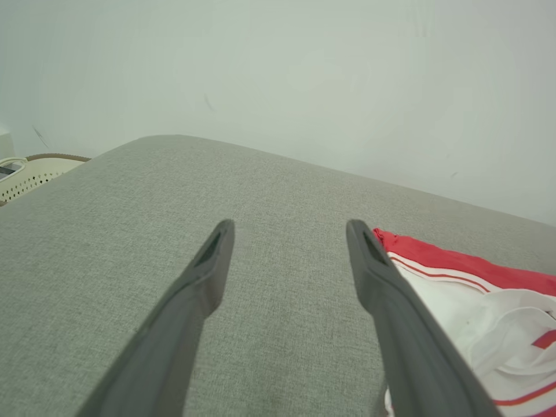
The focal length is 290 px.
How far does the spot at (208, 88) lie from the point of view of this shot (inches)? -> Around 23.2in
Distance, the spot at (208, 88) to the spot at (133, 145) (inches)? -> Around 9.4in
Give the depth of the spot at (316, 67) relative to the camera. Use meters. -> Around 0.544m
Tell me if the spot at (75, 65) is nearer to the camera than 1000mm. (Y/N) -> Y
